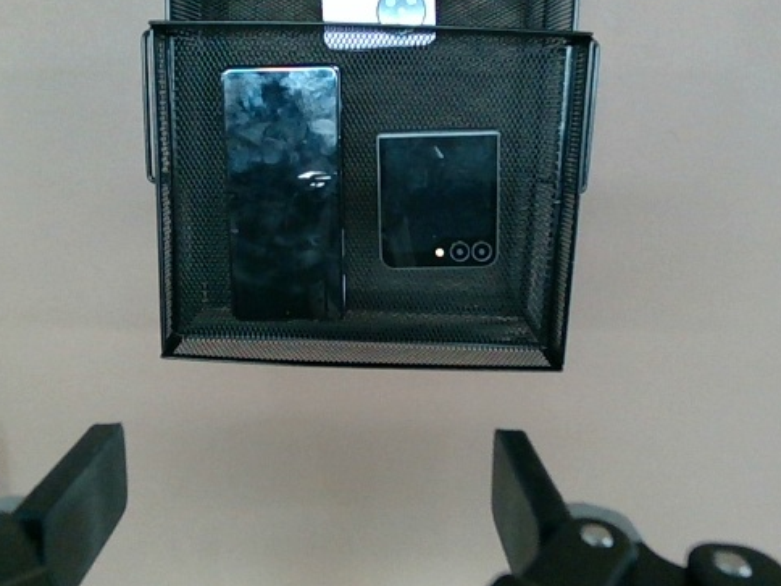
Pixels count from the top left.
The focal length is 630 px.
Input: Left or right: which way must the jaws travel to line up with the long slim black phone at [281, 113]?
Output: left
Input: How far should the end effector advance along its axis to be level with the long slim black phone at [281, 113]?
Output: 24.2 cm
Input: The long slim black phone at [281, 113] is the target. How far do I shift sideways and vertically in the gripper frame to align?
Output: 3.4 cm to the left / 9.5 cm up
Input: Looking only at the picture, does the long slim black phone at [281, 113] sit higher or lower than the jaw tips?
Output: higher
